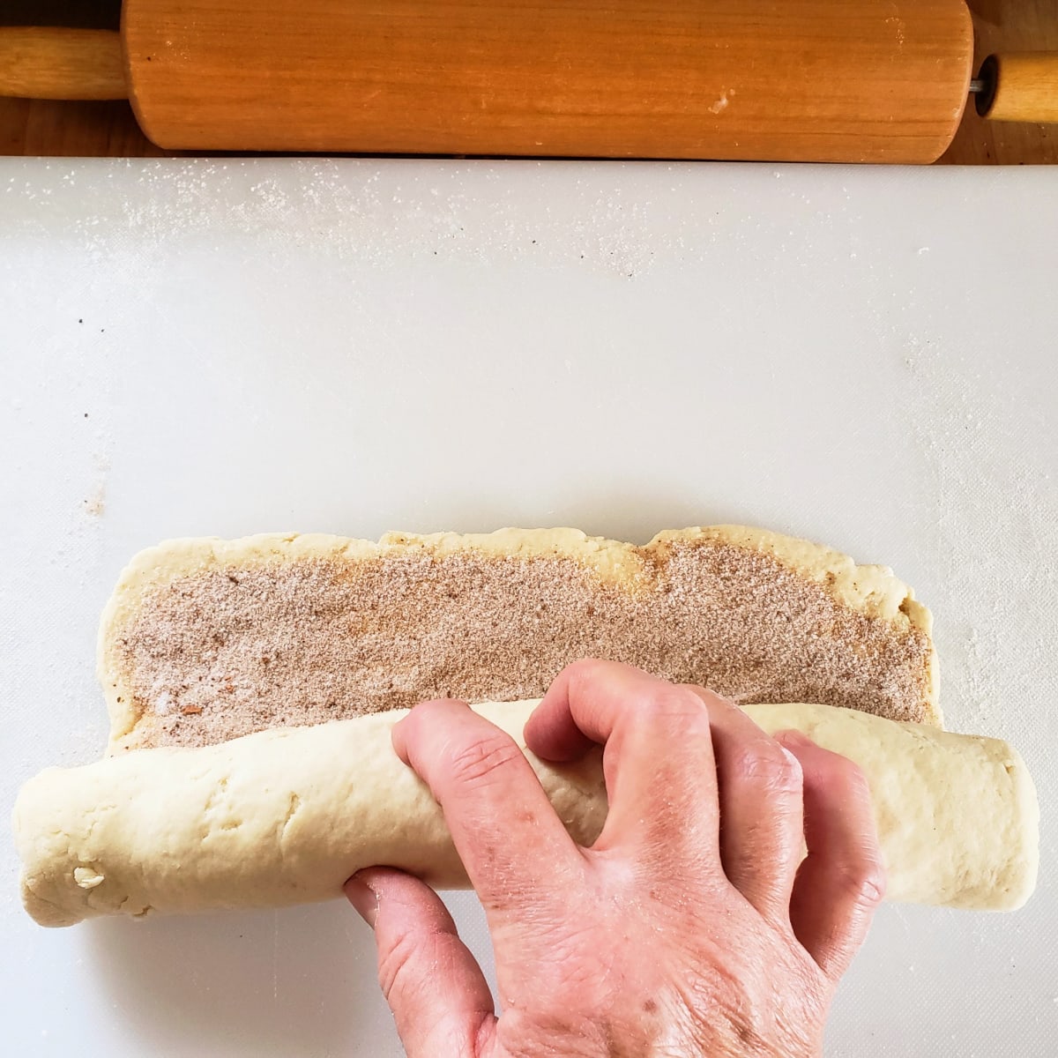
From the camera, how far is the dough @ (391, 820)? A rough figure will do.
0.40 m
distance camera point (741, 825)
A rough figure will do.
0.33 m
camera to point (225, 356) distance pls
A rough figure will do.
0.50 m
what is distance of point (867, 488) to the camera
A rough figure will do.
0.51 m
